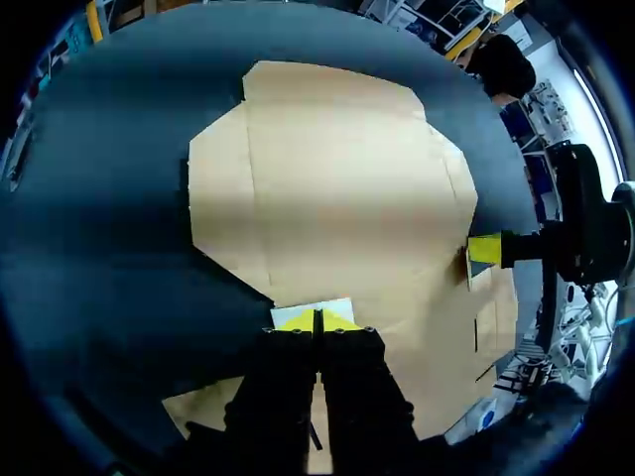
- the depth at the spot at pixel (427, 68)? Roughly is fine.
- about 237 millimetres
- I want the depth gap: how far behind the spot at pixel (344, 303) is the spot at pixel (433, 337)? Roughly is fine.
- about 20 millimetres
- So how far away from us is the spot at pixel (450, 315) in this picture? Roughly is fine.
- about 152 millimetres
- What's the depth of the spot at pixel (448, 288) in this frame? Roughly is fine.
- about 155 millimetres
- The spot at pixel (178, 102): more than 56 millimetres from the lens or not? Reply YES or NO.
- YES
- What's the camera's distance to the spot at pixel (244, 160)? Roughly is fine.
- about 116 millimetres
